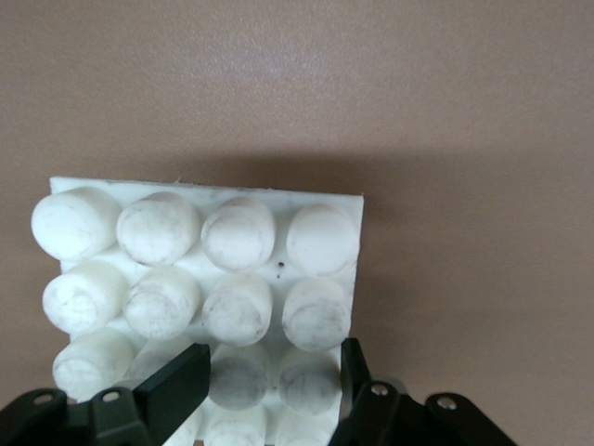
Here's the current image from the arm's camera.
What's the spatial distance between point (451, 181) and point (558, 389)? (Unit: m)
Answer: 0.12 meters
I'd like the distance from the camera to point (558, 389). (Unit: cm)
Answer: 18 centimeters
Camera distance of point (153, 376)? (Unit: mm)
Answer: 119 millimeters
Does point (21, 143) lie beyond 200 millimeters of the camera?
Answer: no
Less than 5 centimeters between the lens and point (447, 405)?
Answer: no
